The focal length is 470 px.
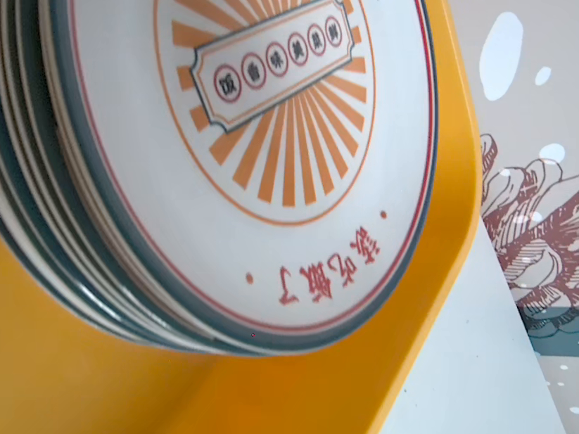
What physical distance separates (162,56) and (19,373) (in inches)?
4.25

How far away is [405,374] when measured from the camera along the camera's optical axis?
0.654ft

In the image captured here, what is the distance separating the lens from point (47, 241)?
12.5 cm

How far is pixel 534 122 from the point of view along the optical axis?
1.249 feet

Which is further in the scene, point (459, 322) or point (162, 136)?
point (459, 322)

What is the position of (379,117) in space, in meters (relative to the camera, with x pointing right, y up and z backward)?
(0.040, 0.042, -0.219)

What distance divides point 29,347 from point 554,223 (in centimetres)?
43.3

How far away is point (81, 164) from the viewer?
11.0 centimetres

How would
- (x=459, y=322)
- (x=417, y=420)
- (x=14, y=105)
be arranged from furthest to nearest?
(x=459, y=322), (x=417, y=420), (x=14, y=105)

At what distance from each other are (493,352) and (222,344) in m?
0.39

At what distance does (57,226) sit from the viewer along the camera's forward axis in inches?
4.75

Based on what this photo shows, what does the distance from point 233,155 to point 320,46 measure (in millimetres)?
64

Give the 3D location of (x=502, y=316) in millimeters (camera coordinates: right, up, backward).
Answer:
(208, -92, -482)

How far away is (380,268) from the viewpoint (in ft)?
0.66

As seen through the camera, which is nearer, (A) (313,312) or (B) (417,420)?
(A) (313,312)

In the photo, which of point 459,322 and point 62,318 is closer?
point 62,318

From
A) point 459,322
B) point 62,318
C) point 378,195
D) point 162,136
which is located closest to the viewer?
point 162,136

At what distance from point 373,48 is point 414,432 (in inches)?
10.25

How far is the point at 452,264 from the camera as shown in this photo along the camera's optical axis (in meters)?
0.23

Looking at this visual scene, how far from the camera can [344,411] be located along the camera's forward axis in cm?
18.6

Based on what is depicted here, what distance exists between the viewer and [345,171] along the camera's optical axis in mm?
201

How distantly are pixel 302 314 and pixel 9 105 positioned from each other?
0.11m

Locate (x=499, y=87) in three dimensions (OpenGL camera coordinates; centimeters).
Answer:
(15.7, 9.1, -37.2)
